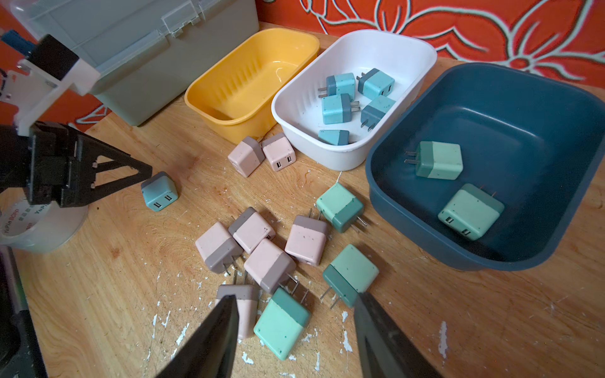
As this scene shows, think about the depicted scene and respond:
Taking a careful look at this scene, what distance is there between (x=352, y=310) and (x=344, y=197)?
11.5 centimetres

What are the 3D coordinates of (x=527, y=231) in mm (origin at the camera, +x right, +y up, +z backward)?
(228, -43, -208)

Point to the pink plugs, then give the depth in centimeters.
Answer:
(268, 261), 23.6 centimeters

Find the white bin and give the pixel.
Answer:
[326, 159]

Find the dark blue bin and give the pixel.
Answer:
(409,228)

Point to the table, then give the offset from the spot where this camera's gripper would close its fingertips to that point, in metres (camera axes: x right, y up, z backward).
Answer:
[114, 277], offset (-0.250, -0.070, -0.197)

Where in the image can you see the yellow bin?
(210, 108)

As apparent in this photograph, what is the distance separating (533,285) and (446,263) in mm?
83

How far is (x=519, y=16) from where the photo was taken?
12.97 inches

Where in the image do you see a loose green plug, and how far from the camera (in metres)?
(283,324), 0.205 metres

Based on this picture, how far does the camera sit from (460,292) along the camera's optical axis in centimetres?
21.6

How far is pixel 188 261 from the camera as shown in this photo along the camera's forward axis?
285mm

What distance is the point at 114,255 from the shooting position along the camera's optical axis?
310 millimetres

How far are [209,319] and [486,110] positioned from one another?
412 millimetres

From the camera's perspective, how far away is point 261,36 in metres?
0.45

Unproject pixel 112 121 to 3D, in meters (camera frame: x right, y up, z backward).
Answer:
(-0.426, 0.135, -0.493)

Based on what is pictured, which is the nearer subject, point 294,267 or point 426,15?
point 294,267

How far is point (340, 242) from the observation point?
0.860 ft

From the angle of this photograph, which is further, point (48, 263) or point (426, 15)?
point (426, 15)

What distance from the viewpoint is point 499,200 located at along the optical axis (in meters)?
0.25

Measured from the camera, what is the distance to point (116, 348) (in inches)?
9.69

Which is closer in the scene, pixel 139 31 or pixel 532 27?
pixel 532 27

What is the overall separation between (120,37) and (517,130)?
0.65m
